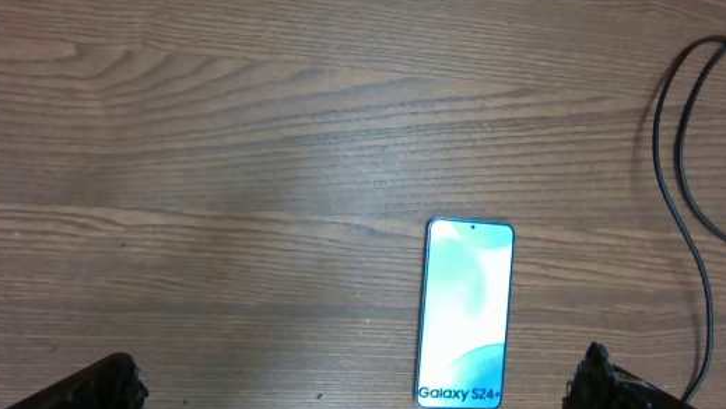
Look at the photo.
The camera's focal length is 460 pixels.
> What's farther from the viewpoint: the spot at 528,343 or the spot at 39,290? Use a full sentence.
For the spot at 528,343 versus the spot at 39,290, the deeper object is the spot at 528,343.
